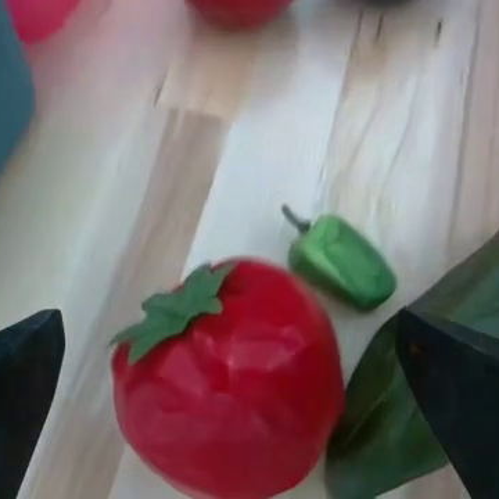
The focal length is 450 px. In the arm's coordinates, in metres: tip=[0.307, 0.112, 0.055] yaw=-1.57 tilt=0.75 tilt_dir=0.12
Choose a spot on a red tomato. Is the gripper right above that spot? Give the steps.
Red tomato: at (229, 399)
Going straight down, the gripper lands at: (230, 332)
Gap right in the picture ≈ -0.001 m
Gap up in the picture ≈ -0.016 m
Picture right, in the arm's axes = (cos(yaw), sin(yaw)) = (cos(-1.57), sin(-1.57)) = (0.001, -1.000)
Picture up, in the arm's axes = (-sin(yaw), cos(yaw)) = (1.000, 0.001)
Move = gap right × picture right + gap up × picture up = -0.001 × (0.001, -1.000) + (-0.016) × (1.000, 0.001) = (-0.016, 0.001) m
Target = tip + move = (0.307, 0.112) + (-0.016, 0.001) = (0.291, 0.113) m
Distance to move = √((-0.016)² + 0.001²) = 0.016 m
Lined up (within 0.02 m)? 0.016 < 0.02, so yes
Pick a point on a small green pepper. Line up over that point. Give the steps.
Small green pepper: at (337, 261)
Going straight down, the gripper lands at: (230, 332)
Gap right in the picture ≈ 0.038 m
Gap up in the picture ≈ 0.034 m
Picture right, in the arm's axes = (cos(yaw), sin(yaw)) = (cos(-1.57), sin(-1.57)) = (0.001, -1.000)
Picture up, in the arm's axes = (-sin(yaw), cos(yaw)) = (1.000, 0.001)
Move = gap right × picture right + gap up × picture up = 0.038 × (0.001, -1.000) + 0.034 × (1.000, 0.001) = (0.034, -0.038) m
Target = tip + move = (0.307, 0.112) + (0.034, -0.038) = (0.341, 0.074) m
Distance to move = √(0.034² + (-0.038)²) = 0.051 m
Lined up already (within 0.02 m)? 0.051 ≥ 0.02, so no
